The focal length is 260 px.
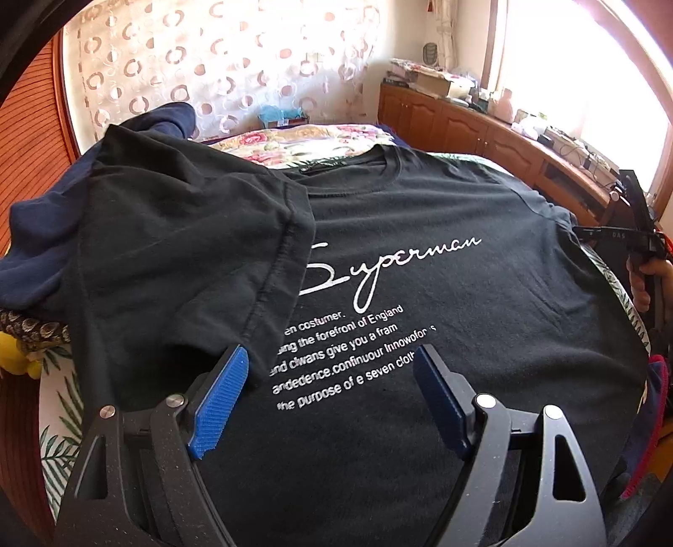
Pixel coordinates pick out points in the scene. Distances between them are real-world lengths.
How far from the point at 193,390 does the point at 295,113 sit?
1949 mm

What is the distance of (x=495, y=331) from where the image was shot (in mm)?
152

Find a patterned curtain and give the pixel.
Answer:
(168, 71)

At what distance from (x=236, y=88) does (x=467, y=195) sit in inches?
72.08

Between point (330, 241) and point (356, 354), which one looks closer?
point (356, 354)

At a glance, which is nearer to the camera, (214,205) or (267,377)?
(267,377)

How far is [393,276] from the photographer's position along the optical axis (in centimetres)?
18.0

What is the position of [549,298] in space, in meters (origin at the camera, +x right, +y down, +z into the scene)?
(0.199, 0.013, 0.174)

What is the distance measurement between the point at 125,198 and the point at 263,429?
0.161m

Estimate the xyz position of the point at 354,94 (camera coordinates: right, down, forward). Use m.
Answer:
(0.187, -1.486, 1.641)

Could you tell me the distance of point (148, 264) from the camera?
4.68 inches

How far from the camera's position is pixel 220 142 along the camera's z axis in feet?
3.447

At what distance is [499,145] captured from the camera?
103.3 centimetres

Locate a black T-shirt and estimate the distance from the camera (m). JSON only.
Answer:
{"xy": [441, 295], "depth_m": 0.172}

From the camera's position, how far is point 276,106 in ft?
5.069

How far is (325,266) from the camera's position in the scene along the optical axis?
0.181 meters

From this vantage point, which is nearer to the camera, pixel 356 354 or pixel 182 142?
pixel 356 354

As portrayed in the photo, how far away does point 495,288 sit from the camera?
6.99 inches

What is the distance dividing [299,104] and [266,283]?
195.7 centimetres
